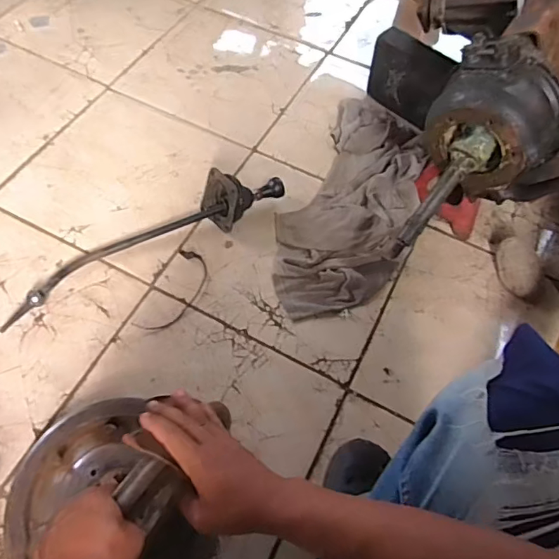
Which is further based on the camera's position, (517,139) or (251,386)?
(251,386)

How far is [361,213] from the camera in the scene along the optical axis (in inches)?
38.02

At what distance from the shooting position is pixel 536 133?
2.267 feet

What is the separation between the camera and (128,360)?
840 mm

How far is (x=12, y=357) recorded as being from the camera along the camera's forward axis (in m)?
0.82

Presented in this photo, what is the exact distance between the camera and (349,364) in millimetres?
869

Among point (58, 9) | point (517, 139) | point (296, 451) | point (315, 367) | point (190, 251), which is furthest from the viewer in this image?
point (58, 9)

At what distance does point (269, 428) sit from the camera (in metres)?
0.80

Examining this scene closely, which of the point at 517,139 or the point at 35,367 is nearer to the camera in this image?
the point at 517,139

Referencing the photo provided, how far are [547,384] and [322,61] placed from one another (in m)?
1.06

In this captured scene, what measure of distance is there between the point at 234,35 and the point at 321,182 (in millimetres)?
530

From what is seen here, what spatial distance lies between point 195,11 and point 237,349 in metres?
0.97

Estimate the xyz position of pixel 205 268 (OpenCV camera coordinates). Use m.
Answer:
(-0.145, -0.021, 0.940)

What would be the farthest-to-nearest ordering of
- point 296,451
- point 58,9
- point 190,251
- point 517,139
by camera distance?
point 58,9
point 190,251
point 296,451
point 517,139

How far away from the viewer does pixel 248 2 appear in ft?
4.46

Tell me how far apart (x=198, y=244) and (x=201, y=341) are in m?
0.20

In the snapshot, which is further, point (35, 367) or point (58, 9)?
point (58, 9)

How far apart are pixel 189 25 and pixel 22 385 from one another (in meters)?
0.99

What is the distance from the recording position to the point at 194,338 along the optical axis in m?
0.87

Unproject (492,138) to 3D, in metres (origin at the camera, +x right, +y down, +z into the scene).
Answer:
(0.303, -0.203, 0.722)

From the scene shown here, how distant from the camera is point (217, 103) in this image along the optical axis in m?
1.16

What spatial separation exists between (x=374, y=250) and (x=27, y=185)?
71.5 cm

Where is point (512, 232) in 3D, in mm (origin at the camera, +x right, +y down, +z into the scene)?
(479, -98, 1041)
